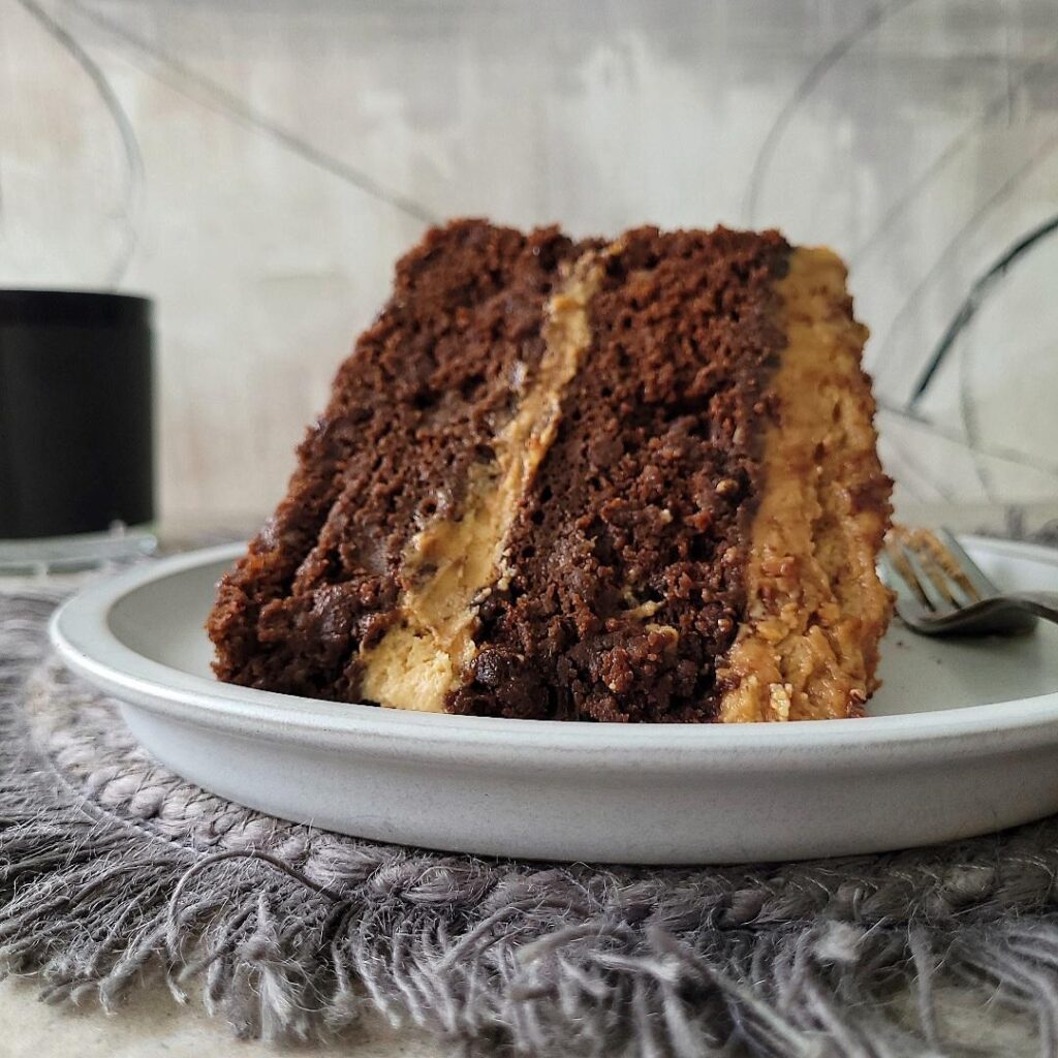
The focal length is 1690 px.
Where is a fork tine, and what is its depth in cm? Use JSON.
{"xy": [967, 566], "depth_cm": 32.2}
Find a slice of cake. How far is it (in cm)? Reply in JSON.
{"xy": [584, 490], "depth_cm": 27.4}
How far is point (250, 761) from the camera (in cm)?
23.2
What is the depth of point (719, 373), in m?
0.28
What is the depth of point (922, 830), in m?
0.22
